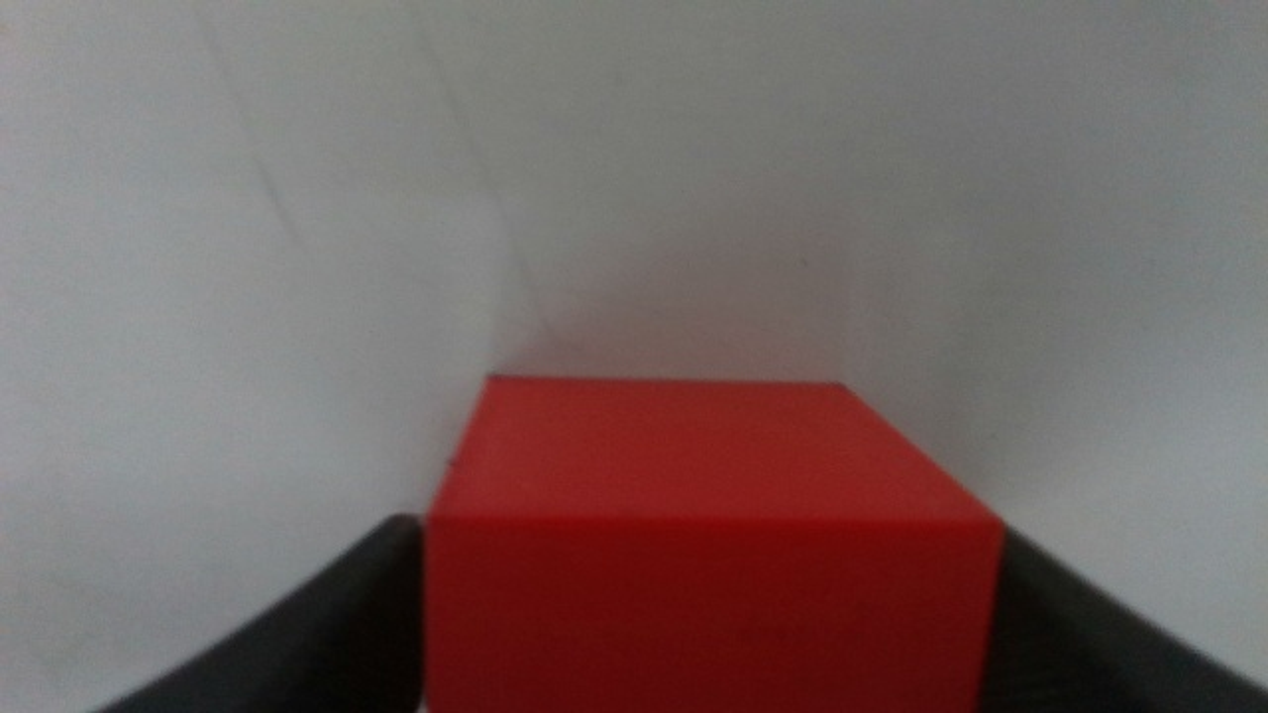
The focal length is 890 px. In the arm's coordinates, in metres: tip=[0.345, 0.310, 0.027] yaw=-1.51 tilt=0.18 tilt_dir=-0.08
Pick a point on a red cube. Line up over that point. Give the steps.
Red cube: pixel (710, 551)
Spot straight below the gripper: (684, 593)
Gap right in the picture ≈ 0.000 m
Gap up in the picture ≈ 0.018 m
Picture right, in the arm's axes = (cos(yaw), sin(yaw)) = (cos(-1.51), sin(-1.51)) = (0.061, -0.998)
Picture up, in the arm's axes = (-sin(yaw), cos(yaw)) = (0.998, 0.061)
Move = gap right * picture right + gap up * picture up = 0.000 * (0.061, -0.998) + 0.018 * (0.998, 0.061) = (0.018, 0.001) m
Target = tip + move = (0.345, 0.310) + (0.018, 0.001) = (0.363, 0.311) m
Distance to move = sqrt(0.018^2 + 0.001^2) = 0.018 m
Lined up to begin with (within 0.02 m)? 0.018 < 0.02, so yes
